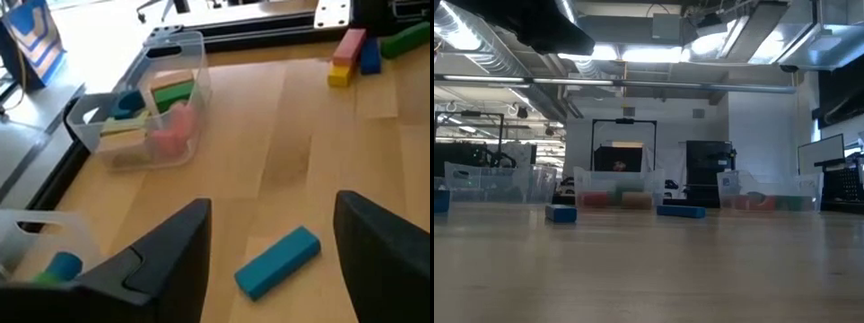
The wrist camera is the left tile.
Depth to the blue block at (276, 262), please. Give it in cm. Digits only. 35.2
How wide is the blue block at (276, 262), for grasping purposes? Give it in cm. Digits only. 3.0
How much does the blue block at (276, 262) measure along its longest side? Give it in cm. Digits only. 7.8
